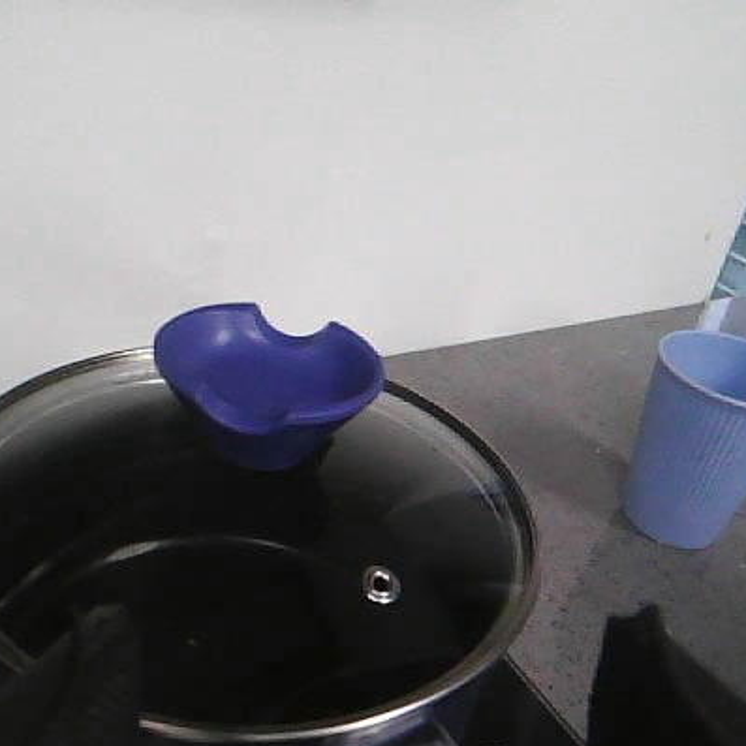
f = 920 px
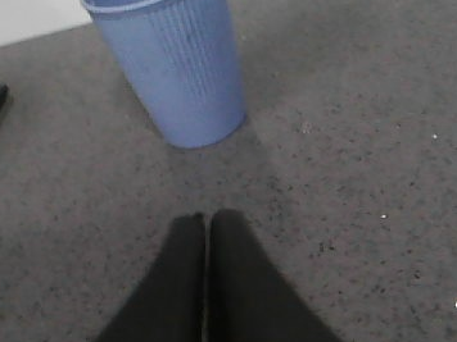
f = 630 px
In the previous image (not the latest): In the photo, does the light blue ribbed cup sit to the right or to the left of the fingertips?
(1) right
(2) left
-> 1
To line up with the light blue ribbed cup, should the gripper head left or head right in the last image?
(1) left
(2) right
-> 1
